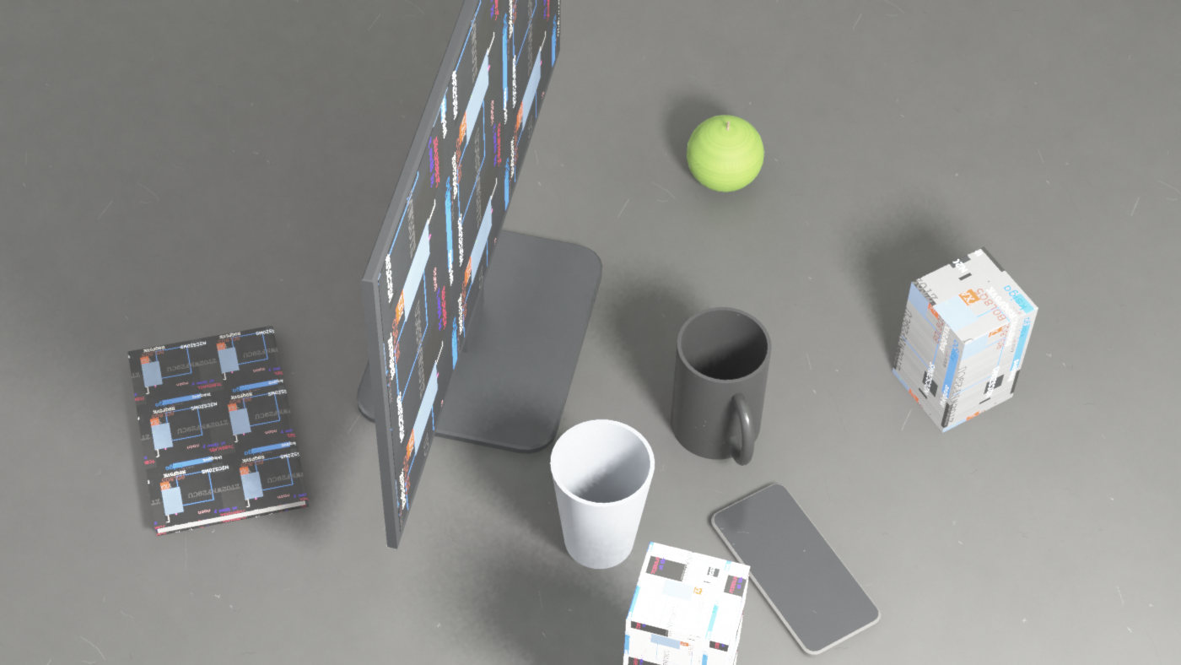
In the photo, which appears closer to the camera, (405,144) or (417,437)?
(417,437)

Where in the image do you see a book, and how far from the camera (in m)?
(216, 430), 1.878 m

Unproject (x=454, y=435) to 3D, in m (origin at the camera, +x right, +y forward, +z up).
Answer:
(-0.112, 1.883, -0.084)

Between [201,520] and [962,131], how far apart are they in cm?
78.2

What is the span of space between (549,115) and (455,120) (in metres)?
0.48

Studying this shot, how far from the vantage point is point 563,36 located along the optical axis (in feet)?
7.10

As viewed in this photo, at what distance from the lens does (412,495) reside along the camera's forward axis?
174.9cm

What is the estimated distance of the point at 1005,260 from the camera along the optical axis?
2.02 metres

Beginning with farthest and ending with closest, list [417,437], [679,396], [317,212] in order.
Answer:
[317,212] > [679,396] > [417,437]

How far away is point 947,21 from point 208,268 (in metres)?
0.74

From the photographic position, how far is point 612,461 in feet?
5.91

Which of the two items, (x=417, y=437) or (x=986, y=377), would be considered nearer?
(x=417, y=437)

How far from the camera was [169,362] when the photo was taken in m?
1.92

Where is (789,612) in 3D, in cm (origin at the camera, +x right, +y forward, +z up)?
(15.5, 179.1, -21.8)

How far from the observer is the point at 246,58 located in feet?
7.02

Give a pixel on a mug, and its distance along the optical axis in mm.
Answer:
[715, 403], 1821 mm

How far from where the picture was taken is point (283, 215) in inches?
79.88

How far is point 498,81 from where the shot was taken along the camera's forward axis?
176.9 centimetres

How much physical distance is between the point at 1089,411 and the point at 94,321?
2.766ft
